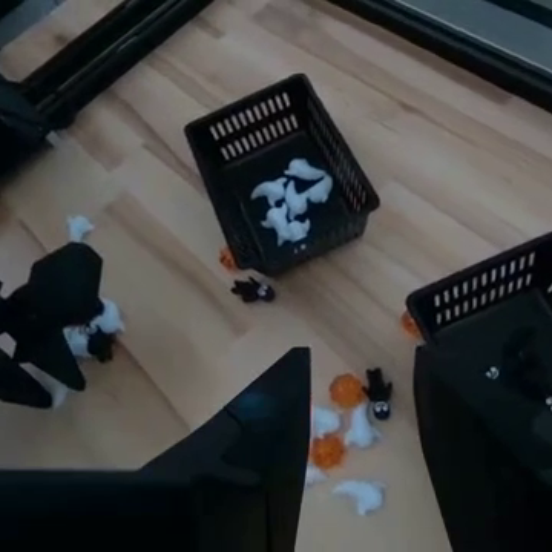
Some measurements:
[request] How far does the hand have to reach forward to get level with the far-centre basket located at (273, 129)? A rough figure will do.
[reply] 15 in.
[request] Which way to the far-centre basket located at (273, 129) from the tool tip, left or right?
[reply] Left.
